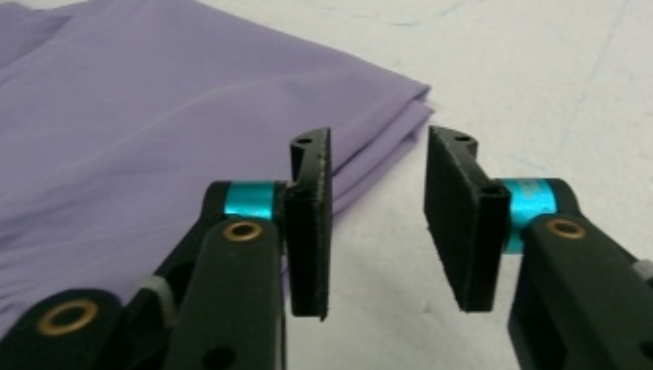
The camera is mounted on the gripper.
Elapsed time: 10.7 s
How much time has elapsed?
The elapsed time is 10.7 s.
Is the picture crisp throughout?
No, the image is somewhat soft and grainy, with parts of it blurred.
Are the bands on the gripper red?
No, the bands on the gripper are a shiny turquoise blue.
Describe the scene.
A black two-fingered gripper reaches in from the bottom of the view with its jaws apart. Beyond it, a folded piece of purple cloth lies on a whitish surface with faint blue marks.
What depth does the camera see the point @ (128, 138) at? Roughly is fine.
18 cm
